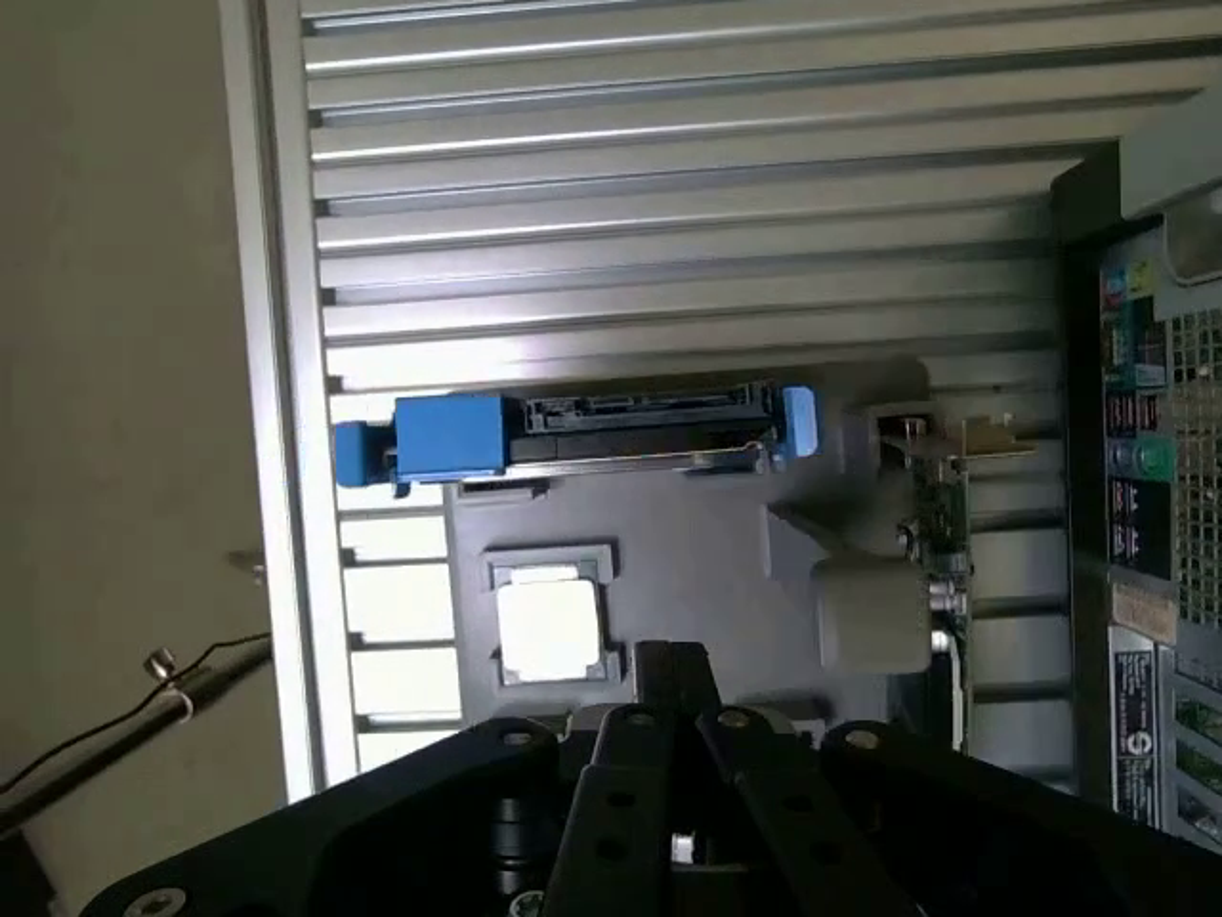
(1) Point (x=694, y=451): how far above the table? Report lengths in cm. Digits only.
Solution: 15.4
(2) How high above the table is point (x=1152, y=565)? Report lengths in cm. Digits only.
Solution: 4.1
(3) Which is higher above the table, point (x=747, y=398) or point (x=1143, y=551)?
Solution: point (x=747, y=398)
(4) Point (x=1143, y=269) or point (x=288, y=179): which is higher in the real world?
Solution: point (x=1143, y=269)
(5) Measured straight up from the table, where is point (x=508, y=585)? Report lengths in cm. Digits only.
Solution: 2.1
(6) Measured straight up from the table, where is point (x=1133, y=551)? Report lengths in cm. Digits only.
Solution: 3.0
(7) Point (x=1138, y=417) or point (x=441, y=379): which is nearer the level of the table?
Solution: point (x=441, y=379)
